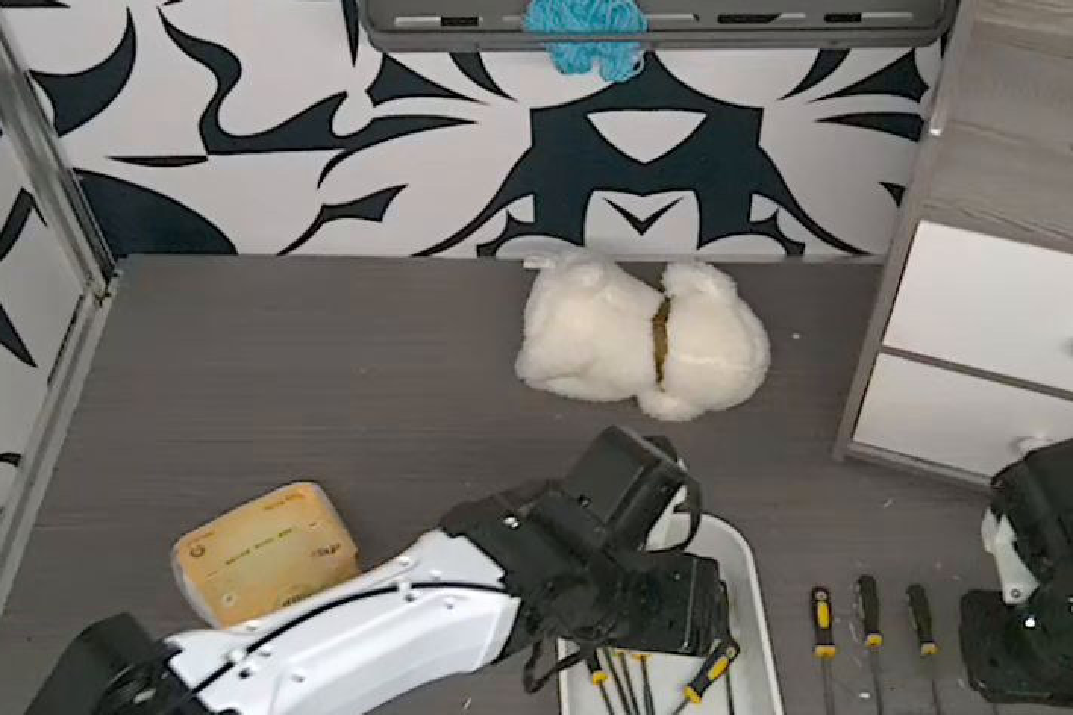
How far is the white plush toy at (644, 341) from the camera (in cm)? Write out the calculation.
Edges: (517, 341), (772, 341)
Physical size ~ 23.3 cm
Size in the image = 772 - 517 = 255 px
Focal length ~ 1150 px
Depth = focal length * physical size / size in the image = 1150 * 23.3 / 255 = 105.1 cm
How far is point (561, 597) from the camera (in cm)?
61.5
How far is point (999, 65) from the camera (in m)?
0.94
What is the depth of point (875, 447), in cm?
105.6
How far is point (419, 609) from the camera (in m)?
0.56
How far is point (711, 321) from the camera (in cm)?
105.7
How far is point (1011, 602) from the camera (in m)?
0.75
